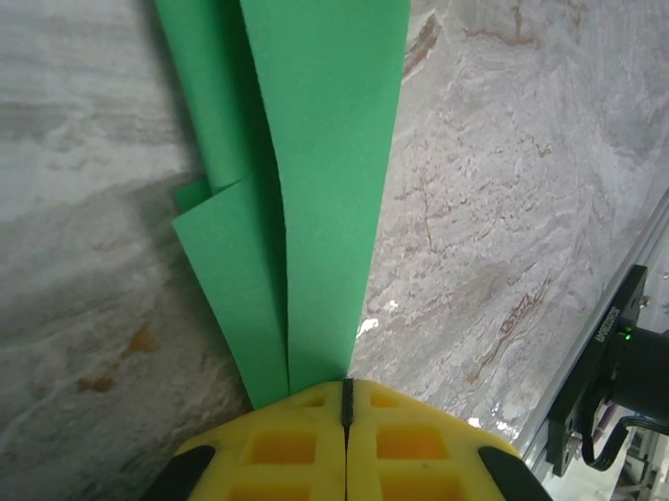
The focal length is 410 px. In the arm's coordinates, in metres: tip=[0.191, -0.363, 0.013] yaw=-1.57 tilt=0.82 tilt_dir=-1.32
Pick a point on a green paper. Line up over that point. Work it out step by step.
Green paper: pixel (328, 56)
Spot straight below the gripper: (333, 397)
Gap right in the picture ≈ -0.006 m
Gap up in the picture ≈ 0.072 m
Picture right, in the arm's axes = (cos(yaw), sin(yaw)) = (cos(-1.57), sin(-1.57)) = (0.001, -1.000)
Picture up, in the arm's axes = (-sin(yaw), cos(yaw)) = (1.000, 0.001)
Move = gap right · picture right + gap up · picture up = -0.006 · (0.001, -1.000) + 0.072 · (1.000, 0.001) = (0.072, 0.006) m
New position = tip + move = (0.191, -0.363) + (0.072, 0.006) = (0.263, -0.357) m
Length of the move = √(0.072² + 0.006²) = 0.072 m
Lined up to begin with (within 0.02 m)? 0.072 ≥ 0.02, so no
